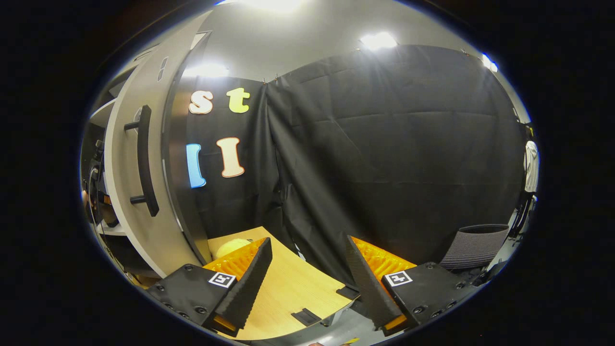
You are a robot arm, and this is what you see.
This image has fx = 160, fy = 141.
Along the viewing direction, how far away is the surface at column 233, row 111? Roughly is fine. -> 37 inches.
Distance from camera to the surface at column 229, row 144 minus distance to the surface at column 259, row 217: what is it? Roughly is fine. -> -8 inches.
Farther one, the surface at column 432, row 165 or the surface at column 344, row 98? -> The surface at column 344, row 98.
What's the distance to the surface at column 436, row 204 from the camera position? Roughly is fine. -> 19 inches.
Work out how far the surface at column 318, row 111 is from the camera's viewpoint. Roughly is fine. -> 32 inches.
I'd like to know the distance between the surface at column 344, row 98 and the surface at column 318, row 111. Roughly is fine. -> 7 inches.
